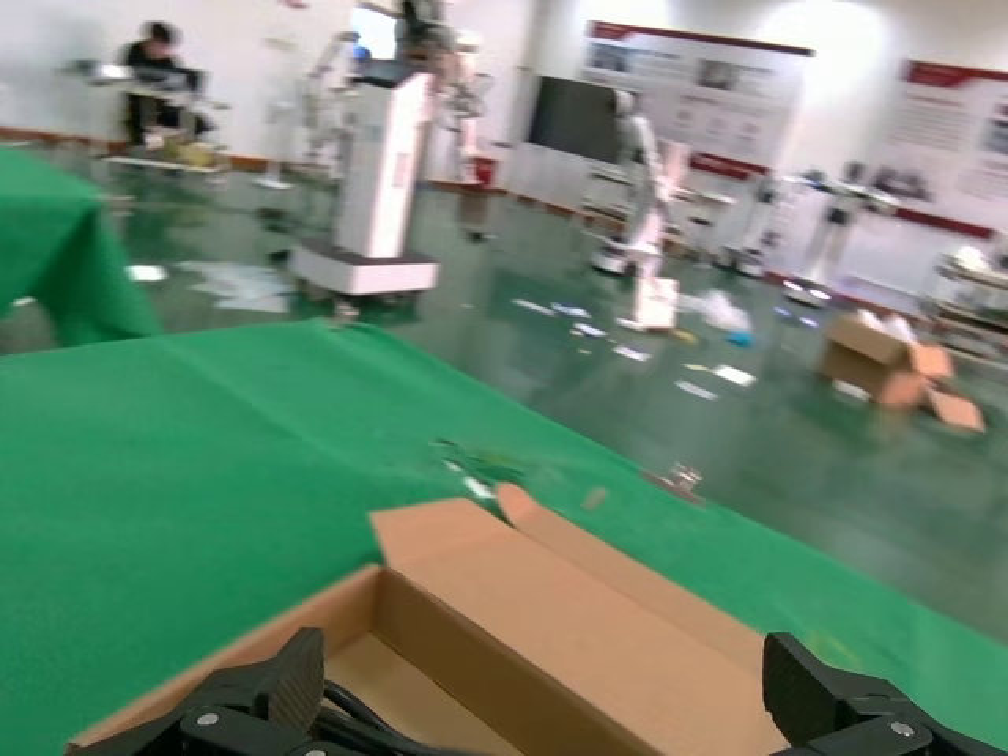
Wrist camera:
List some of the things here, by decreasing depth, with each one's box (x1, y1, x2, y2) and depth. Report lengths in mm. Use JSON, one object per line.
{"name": "red bucket", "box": [474, 156, 499, 191], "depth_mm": 6784}
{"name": "black monitor screen", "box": [528, 77, 619, 164], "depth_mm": 6324}
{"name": "wall poster", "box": [583, 22, 814, 178], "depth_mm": 5857}
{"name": "white robot", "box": [784, 162, 899, 307], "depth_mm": 5694}
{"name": "white robot", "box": [591, 91, 674, 277], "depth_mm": 5309}
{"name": "wall poster", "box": [871, 61, 1008, 235], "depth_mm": 5149}
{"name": "white plastic bag", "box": [698, 290, 751, 332], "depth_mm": 4830}
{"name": "white paper sheet", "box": [712, 365, 756, 387], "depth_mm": 3724}
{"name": "open cardboard box", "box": [819, 315, 984, 432], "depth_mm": 3579}
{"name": "white paper sheet", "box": [216, 296, 290, 313], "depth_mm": 3207}
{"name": "open cardboard box", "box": [68, 485, 786, 756], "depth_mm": 373}

